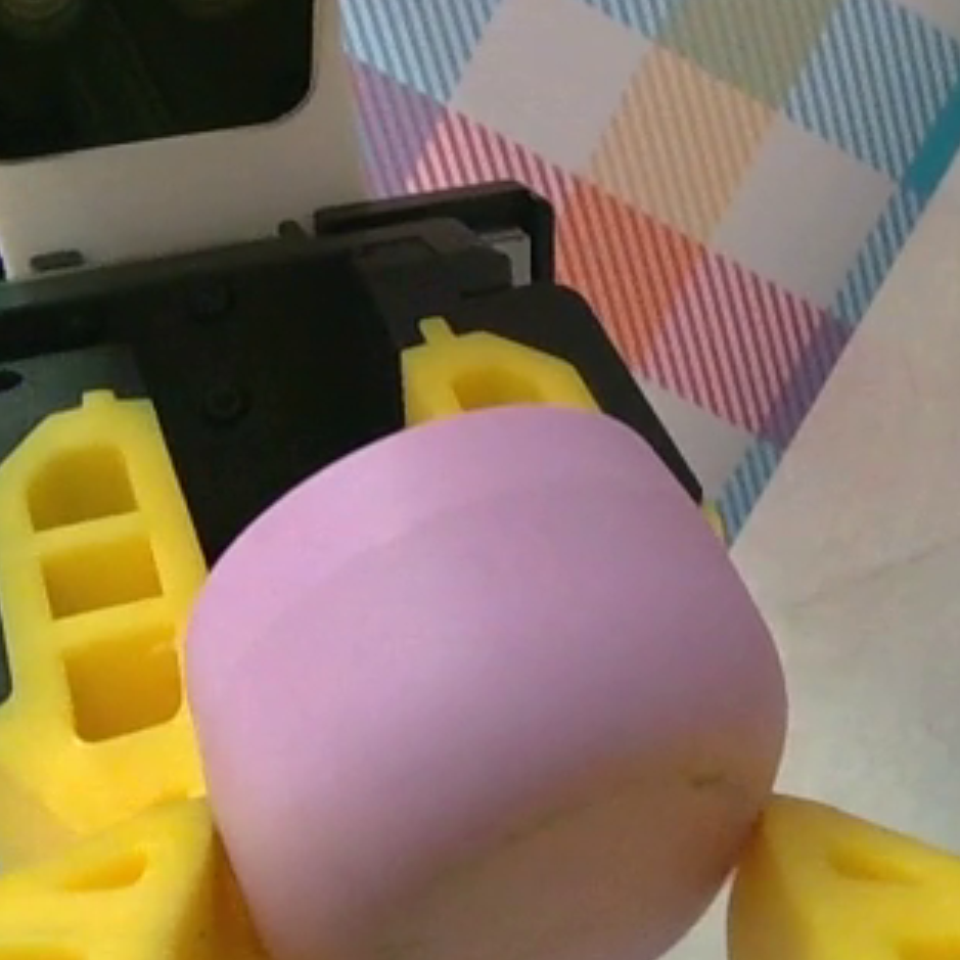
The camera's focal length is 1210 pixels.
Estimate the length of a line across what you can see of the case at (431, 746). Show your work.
Actual size ≈ 3.9 cm
Edge pixels: (221, 837), (756, 607)
Apparent size = sqrt((756 - 221)^2 + (837 - 607)^2) = 582 px
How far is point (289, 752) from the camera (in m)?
0.075
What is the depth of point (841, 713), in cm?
50.8
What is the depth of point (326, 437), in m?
0.163
